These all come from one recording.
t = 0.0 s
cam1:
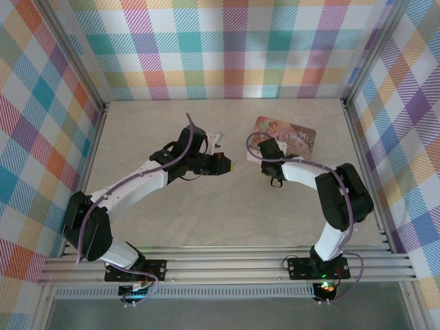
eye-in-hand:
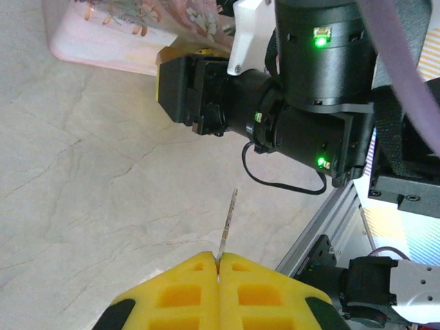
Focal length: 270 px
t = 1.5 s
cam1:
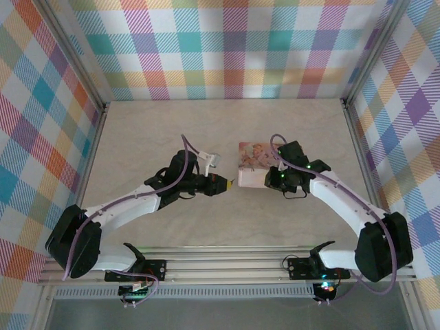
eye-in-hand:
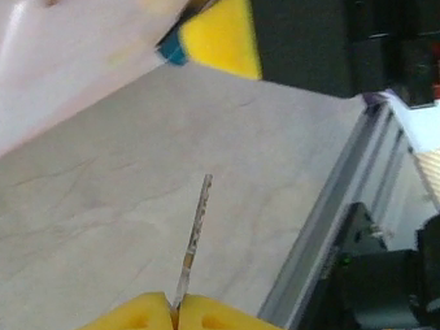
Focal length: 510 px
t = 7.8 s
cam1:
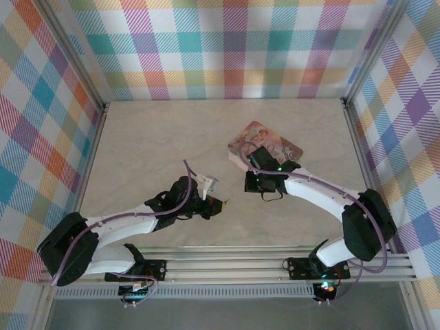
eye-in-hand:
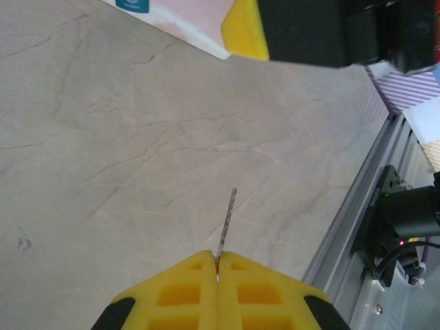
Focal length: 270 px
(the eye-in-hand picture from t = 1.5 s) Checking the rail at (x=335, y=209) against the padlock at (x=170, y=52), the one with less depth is the padlock.
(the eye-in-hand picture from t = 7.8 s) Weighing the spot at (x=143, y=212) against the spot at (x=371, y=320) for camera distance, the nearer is the spot at (x=143, y=212).
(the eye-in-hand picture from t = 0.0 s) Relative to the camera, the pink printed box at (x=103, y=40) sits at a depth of twenty-three centimetres.
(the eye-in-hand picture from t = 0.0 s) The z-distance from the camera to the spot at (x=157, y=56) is twenty-seven centimetres.
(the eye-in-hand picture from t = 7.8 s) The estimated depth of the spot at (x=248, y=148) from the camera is twenty-six centimetres.
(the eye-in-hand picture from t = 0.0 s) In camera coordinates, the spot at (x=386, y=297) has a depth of thirty-five centimetres.
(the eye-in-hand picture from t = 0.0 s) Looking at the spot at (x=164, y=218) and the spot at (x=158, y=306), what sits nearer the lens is the spot at (x=158, y=306).
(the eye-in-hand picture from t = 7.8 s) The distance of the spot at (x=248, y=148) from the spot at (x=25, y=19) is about nineteen centimetres.
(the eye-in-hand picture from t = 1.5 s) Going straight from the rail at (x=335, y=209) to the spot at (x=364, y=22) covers thirty-four centimetres.
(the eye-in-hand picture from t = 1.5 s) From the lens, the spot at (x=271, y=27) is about nineteen centimetres away.
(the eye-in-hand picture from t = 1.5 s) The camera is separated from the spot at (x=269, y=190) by forty-three centimetres.
